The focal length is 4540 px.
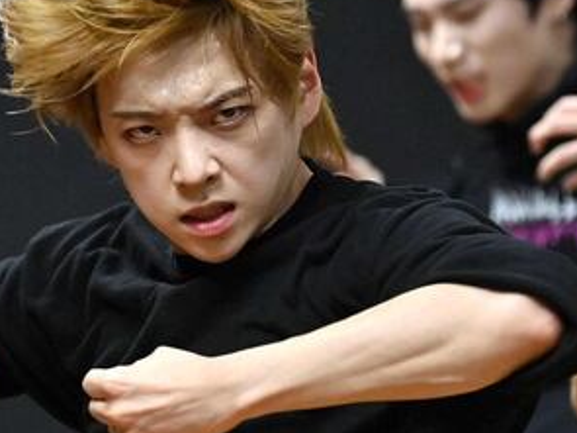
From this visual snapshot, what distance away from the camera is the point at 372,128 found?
840cm

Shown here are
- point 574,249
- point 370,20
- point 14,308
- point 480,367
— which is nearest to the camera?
point 480,367

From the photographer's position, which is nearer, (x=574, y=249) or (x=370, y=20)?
(x=574, y=249)

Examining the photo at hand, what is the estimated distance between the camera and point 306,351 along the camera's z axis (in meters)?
3.60

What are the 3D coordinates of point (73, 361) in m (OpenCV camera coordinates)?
(-0.20, 0.13, 4.20)

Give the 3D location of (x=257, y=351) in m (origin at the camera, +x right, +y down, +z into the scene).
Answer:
(-0.02, 0.11, 3.62)

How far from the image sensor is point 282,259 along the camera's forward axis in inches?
158

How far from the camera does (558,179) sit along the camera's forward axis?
659 cm

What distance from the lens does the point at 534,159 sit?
6.76 metres

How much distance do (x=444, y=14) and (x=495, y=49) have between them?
0.12 meters

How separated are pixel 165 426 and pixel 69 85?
563 mm

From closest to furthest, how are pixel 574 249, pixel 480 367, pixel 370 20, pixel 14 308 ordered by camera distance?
pixel 480 367 → pixel 14 308 → pixel 574 249 → pixel 370 20

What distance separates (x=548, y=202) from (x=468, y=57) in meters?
0.33

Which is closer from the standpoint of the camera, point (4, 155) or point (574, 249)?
point (574, 249)

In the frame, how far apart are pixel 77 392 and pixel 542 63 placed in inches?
105

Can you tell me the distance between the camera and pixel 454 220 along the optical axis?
387 cm

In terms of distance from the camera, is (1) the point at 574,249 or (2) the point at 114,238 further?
(1) the point at 574,249

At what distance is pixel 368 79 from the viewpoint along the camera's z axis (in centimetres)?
842

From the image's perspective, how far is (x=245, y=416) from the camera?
3.58 meters

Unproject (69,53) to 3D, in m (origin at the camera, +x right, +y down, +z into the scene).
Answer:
(-0.19, -0.14, 3.94)

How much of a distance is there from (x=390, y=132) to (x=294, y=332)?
176 inches

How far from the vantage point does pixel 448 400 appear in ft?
12.8

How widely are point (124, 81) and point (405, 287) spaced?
343 millimetres
